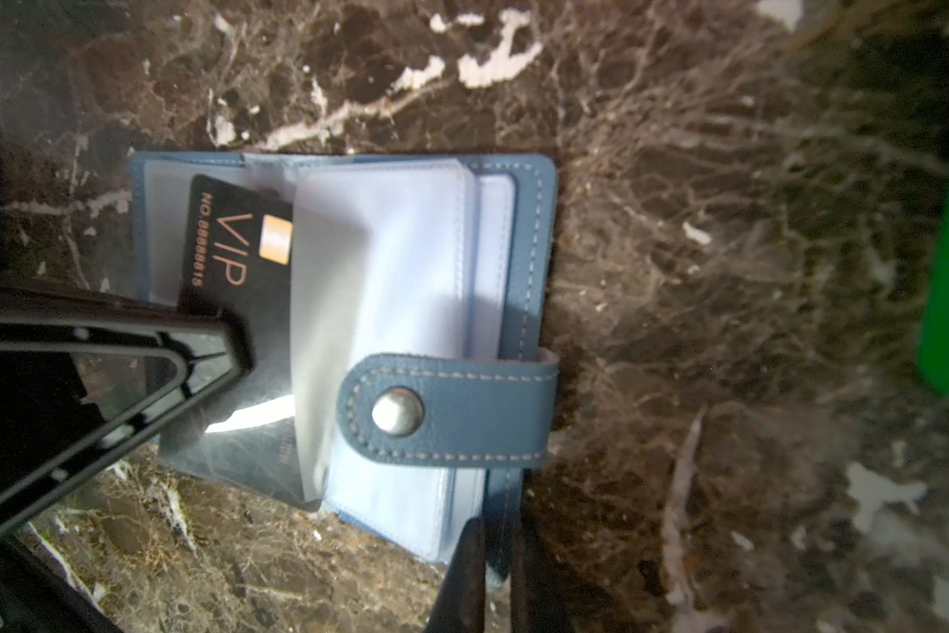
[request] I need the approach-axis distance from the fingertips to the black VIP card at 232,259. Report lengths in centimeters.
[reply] 4.0 cm
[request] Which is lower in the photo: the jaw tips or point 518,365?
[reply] the jaw tips
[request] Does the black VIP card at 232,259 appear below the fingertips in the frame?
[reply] no
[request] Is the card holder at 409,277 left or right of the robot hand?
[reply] left
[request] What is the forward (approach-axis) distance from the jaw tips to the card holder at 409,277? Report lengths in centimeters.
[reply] 2.3 cm
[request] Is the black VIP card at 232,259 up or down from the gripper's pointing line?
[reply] up
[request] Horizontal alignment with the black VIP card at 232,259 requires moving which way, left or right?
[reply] left
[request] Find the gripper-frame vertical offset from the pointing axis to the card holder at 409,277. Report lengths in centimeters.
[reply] up 5.9 cm
